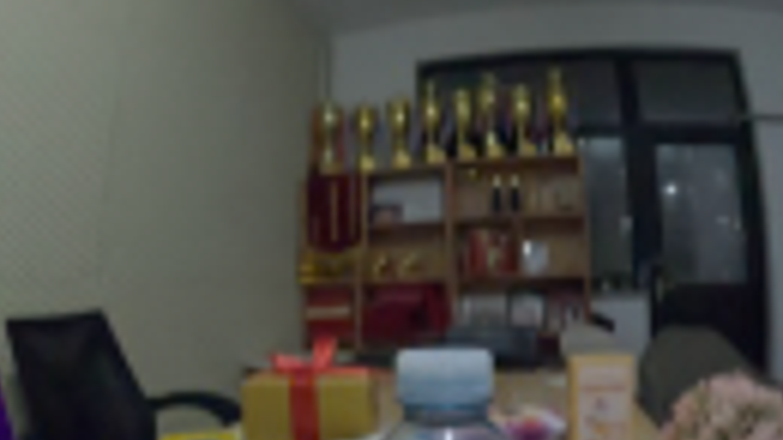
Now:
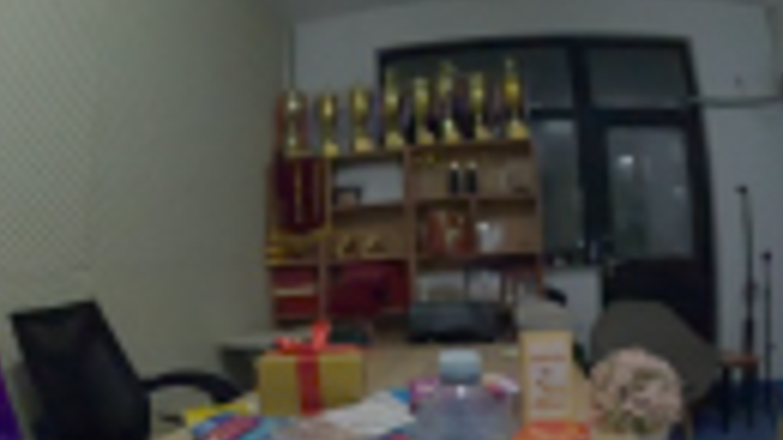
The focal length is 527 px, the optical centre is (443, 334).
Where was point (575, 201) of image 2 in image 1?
[623, 222]
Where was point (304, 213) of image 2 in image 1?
[339, 231]
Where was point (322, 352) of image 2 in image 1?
[322, 374]
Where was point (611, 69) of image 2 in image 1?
[659, 83]
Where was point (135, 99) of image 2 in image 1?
[157, 104]
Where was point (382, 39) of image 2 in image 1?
[423, 51]
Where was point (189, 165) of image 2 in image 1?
[216, 176]
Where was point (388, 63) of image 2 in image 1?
[429, 76]
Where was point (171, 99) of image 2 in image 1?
[197, 106]
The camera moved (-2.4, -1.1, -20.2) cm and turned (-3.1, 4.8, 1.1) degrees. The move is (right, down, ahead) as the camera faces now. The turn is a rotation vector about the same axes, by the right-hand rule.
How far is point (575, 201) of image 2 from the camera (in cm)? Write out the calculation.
Match in image 1: (623, 222)
Lens distortion: too large to triangulate
Estimated depth ≈ 362.6 cm
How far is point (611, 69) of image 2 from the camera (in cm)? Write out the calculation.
Match in image 1: (659, 83)
Lens distortion: too large to triangulate
Estimated depth ≈ 344.3 cm
